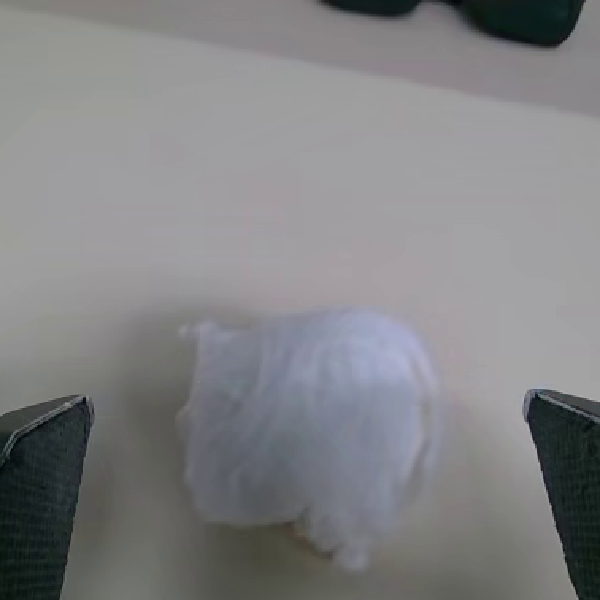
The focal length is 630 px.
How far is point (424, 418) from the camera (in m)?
0.12
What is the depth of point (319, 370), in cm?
11.4
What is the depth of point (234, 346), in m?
0.13
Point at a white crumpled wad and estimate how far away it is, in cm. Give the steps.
Pixel: (311, 432)
Edge pixels: (183, 440), (434, 440)
Apparent span = 434 - 183 = 251 px
True span ≈ 4.7 cm
Depth = focal length * true span / apparent span = 630 * 4.7 / 251 = 11.8 cm
